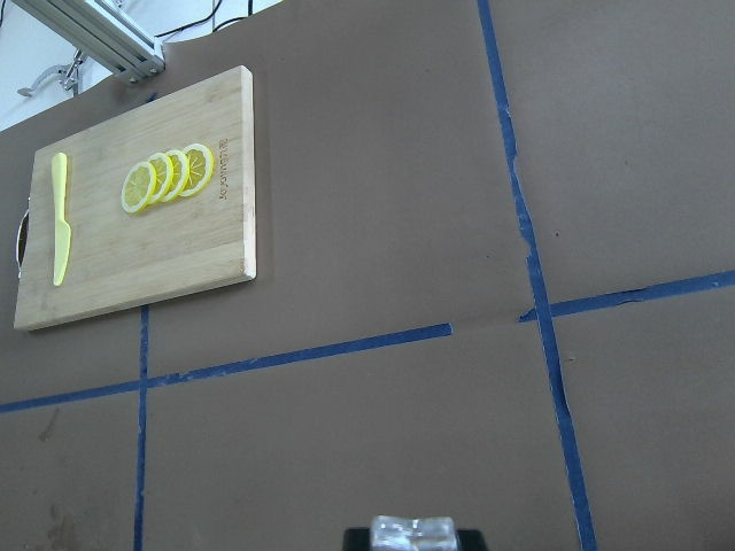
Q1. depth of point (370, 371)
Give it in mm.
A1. 446 mm or so.

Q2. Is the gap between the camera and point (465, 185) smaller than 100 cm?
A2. Yes.

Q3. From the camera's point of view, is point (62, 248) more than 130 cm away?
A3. No.

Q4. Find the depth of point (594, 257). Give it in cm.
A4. That's 39.6 cm.

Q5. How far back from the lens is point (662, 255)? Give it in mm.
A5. Around 378 mm.

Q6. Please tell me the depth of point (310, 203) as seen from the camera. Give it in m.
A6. Its depth is about 0.514 m.

